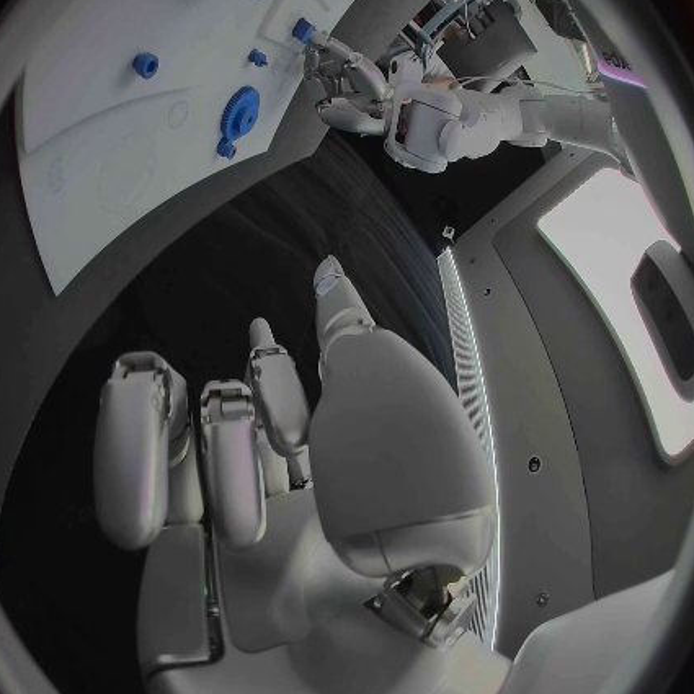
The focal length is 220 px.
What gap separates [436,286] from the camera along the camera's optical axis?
2.668 meters

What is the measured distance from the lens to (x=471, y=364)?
206.3 centimetres

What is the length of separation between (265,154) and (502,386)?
2108mm

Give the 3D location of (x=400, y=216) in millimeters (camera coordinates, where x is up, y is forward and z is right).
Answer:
(1291, 2525, 684)

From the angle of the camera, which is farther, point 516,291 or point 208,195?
point 516,291

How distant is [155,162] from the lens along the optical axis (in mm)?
128

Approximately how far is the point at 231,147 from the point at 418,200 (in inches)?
123.00

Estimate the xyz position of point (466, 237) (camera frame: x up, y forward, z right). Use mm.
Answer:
(1309, 2915, 1801)

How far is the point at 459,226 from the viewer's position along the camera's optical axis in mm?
2959

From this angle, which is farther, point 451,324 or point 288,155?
point 451,324

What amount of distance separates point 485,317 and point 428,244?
145.5 cm

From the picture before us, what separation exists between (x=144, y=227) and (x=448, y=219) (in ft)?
11.584

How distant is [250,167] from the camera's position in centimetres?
34.6

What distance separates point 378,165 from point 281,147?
2.576 metres

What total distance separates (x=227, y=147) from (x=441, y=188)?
3218mm

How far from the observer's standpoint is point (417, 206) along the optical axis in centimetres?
280.8

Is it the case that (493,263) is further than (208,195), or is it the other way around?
(493,263)

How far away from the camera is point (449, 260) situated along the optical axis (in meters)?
3.018

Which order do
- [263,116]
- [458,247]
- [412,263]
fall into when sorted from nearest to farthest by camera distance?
[263,116]
[412,263]
[458,247]

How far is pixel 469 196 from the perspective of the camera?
2656 millimetres

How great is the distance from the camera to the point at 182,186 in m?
0.190

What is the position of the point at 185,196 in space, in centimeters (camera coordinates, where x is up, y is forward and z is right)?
(16.6, 21.8, -21.1)

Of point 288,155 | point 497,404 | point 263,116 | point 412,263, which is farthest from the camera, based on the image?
point 412,263
